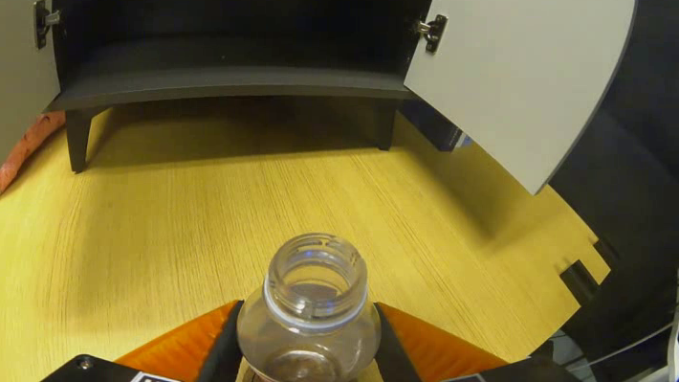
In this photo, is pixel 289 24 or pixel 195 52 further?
pixel 289 24

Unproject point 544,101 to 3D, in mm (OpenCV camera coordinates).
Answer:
(187, -88, 220)

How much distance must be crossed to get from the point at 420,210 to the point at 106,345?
37.5 centimetres

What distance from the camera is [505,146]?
0.266 meters

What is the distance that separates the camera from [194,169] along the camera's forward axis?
0.341 meters

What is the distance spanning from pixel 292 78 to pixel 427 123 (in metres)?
0.279

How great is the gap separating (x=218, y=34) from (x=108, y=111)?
0.785ft

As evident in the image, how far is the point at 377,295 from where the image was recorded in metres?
0.271

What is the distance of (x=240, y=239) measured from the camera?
28.5 cm

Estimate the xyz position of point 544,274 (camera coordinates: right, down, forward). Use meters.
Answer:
(0.278, 0.127, 0.330)

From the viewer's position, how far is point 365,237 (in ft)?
1.057

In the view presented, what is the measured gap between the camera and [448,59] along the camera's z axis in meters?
0.307

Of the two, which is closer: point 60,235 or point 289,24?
point 60,235

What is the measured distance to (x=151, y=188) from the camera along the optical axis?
0.303 meters

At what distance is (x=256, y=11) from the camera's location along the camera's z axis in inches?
17.51

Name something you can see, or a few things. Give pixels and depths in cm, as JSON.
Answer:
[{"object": "bottle", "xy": [309, 316], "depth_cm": 9.8}, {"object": "wooden desk", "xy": [130, 235], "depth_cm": 25.1}, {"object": "cabinet", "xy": [235, 72], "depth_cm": 30.5}]

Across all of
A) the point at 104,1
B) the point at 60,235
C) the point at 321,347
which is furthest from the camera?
the point at 104,1

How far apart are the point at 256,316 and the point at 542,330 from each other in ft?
1.103
